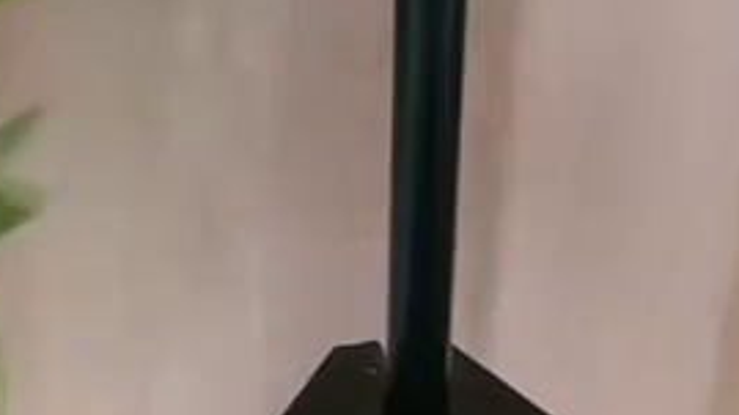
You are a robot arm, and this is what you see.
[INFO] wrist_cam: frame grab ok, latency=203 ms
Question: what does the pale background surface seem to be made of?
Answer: Maybe wood, too blurry to be sure

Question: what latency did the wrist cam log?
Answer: 203 ms

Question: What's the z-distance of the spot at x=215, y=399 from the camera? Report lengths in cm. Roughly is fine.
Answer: 18 cm

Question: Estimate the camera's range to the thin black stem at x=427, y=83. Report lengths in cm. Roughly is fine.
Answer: 8 cm

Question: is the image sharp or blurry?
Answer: Blurry, soft focus overall

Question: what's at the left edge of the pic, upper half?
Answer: It's something green and pointed that looks like leaves.

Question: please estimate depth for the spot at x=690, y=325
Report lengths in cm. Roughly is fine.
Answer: 19 cm

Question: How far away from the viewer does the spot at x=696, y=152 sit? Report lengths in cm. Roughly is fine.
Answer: 18 cm

